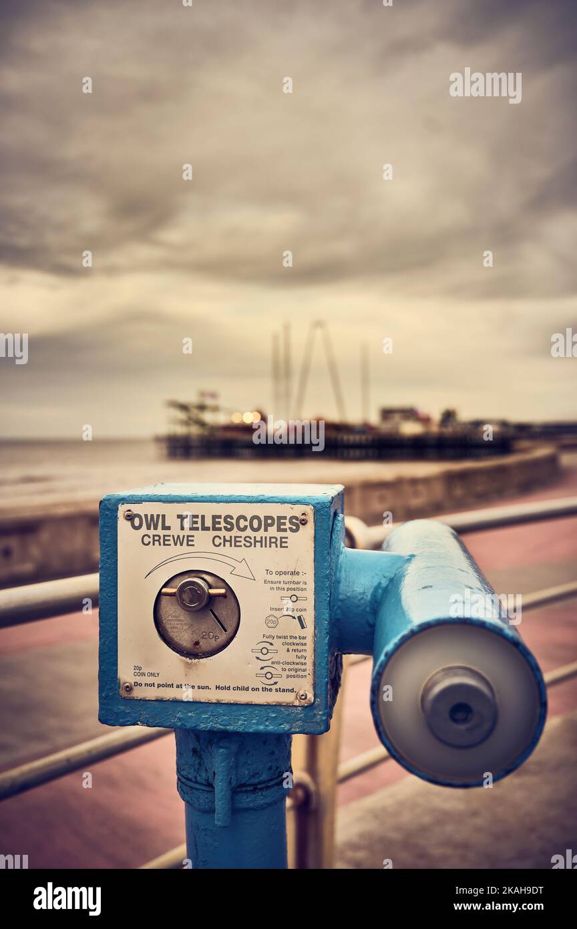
**Question:** Which one is farther, camera-wise: the blue painted pole at (235, 798) or the telescope lens barrel at (451, 669)? Use a full sentence.
**Answer:** Between the blue painted pole at (235, 798) and the telescope lens barrel at (451, 669), the more distant from the lens is the blue painted pole.

**Question:** What distance is the coin-operated telescope at (281, 643) from the camera at in inches? Use a full sentence.
**Answer:** The coin-operated telescope at (281, 643) has a depth from the camera of 30.7 inches.

**Question:** Say the depth of the surface at (426, 620). [inches] Use a full sentence.
**Answer:** The surface at (426, 620) lies at roughly 27.0 inches from the camera.

**Question:** Range to the metal instruction plate at (216, 602) in inches? Use a full sentence.
**Answer:** The estimated depth of the metal instruction plate at (216, 602) from the camera is 30.9 inches.

